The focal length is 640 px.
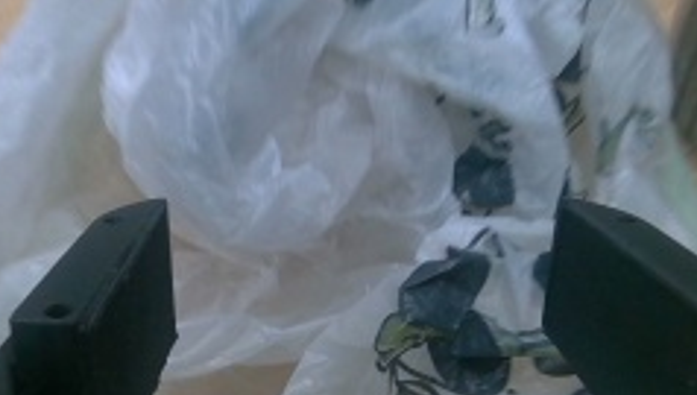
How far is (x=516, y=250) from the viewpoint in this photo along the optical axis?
13.4 cm

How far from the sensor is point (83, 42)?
0.544 ft

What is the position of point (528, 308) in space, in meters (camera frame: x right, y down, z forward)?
(0.035, 0.022, 0.126)

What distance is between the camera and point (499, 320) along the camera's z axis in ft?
0.408

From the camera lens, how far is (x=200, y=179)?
14.1 centimetres

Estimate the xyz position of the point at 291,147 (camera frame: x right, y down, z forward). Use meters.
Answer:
(-0.014, -0.012, 0.155)

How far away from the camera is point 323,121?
15.9 centimetres

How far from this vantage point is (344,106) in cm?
16.1

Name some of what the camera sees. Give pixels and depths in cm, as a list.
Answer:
- bag (332, 150): 15.4 cm

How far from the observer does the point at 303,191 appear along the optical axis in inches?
5.67

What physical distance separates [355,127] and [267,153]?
0.077ft

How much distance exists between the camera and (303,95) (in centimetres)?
16.2
